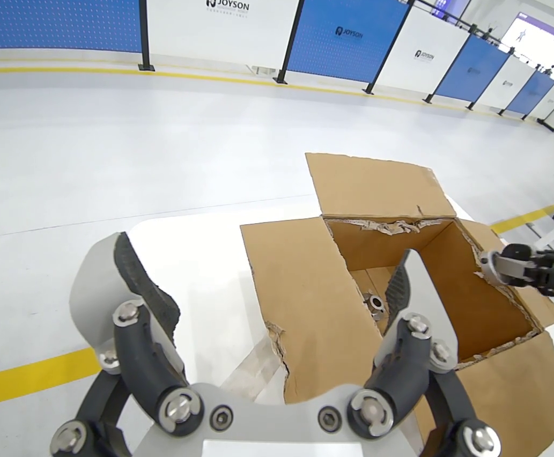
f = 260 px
1. What distance is pixel x=187, y=119 from the camera at?
198 centimeters.
2. Taking the box @ x=311, y=300 as the reference, how far behind it is pixel x=516, y=27 in depth?
Roughly 350 centimeters farther from the camera.
3. From where the camera sits, does pixel x=116, y=181 lie nearer than pixel x=525, y=165?
yep
4. Pixel x=499, y=29 and pixel x=430, y=160: which is further from the camera?
Looks like pixel x=499, y=29.
5. Compute the depth of pixel x=296, y=126 in camera coordinates.
Looks like 235 centimeters.
6. How far apart, point to point, are the box @ x=311, y=300 and pixel x=525, y=165?
Straight line: 465 centimeters.
